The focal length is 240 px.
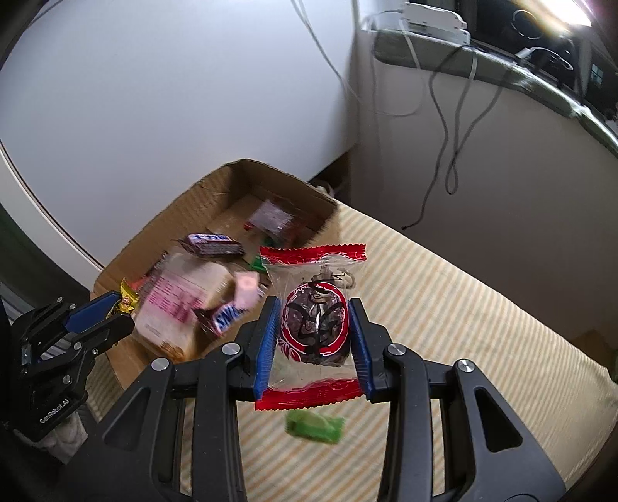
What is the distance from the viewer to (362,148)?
59.4 centimetres

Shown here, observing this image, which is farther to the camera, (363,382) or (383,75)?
(383,75)

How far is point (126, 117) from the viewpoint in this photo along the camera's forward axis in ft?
0.614

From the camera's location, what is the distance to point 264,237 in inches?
10.56

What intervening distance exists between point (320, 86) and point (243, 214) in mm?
308

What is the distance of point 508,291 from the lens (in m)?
0.494

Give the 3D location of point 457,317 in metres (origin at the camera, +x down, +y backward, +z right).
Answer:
(0.071, -0.194, 0.145)

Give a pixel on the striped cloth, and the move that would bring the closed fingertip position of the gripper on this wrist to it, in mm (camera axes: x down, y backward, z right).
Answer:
(444, 308), offset (26, -72, 130)

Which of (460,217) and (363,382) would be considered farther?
(460,217)

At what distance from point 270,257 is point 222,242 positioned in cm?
13.1

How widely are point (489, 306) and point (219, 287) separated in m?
0.273

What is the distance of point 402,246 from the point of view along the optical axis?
0.249 metres

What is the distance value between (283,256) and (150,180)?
25.9 centimetres

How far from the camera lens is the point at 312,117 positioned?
43.1 cm

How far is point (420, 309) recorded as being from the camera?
0.206 meters

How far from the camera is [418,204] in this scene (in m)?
0.580

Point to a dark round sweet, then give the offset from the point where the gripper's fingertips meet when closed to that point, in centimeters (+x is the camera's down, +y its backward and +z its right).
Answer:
(314, 324), offset (-0.4, 3.4, 0.1)

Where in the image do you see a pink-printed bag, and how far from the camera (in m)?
[173, 304], 0.193 m

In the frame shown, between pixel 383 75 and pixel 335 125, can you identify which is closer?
pixel 383 75

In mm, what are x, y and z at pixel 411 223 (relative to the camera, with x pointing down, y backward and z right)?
(-61, -641, 292)
